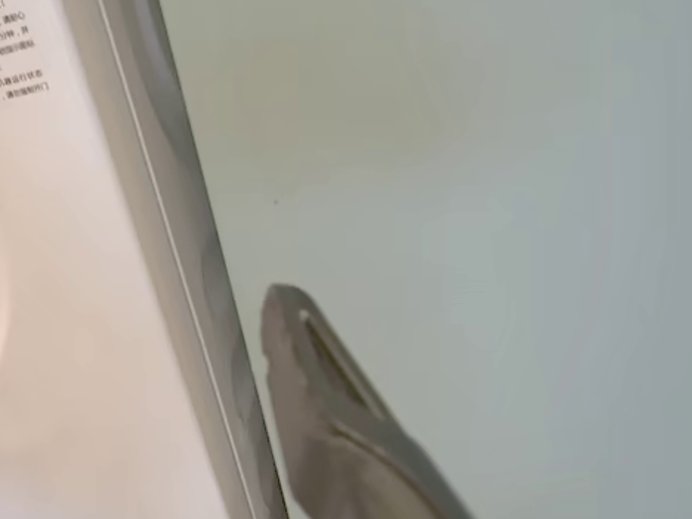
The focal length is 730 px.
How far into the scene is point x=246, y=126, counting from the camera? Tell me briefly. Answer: Seen from the camera, point x=246, y=126 lies at a depth of 0.332 m.
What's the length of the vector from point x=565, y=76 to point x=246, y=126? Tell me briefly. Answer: The distance separating point x=565, y=76 and point x=246, y=126 is roughly 0.133 m.
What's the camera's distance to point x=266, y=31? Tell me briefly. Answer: Looking through the camera, point x=266, y=31 is about 0.309 m away.
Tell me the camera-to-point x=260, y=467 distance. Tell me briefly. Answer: In camera coordinates, point x=260, y=467 has a depth of 0.488 m.
